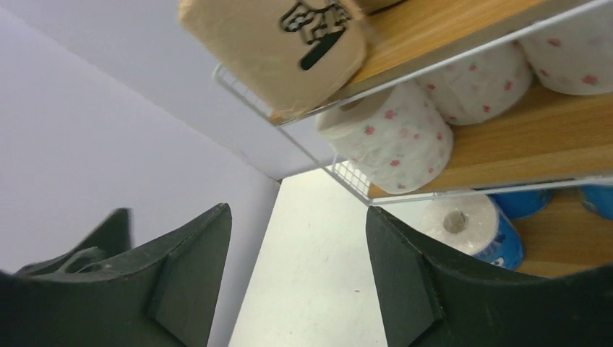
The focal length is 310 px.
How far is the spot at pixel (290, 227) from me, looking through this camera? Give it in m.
0.916 meters.
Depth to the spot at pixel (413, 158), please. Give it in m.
0.320 meters.
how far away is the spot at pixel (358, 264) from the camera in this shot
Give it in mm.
671 millimeters.
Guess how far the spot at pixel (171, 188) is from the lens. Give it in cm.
86.5 centimeters.
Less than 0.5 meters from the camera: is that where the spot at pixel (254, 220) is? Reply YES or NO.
NO.
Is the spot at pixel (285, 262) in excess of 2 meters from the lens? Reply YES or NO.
NO.
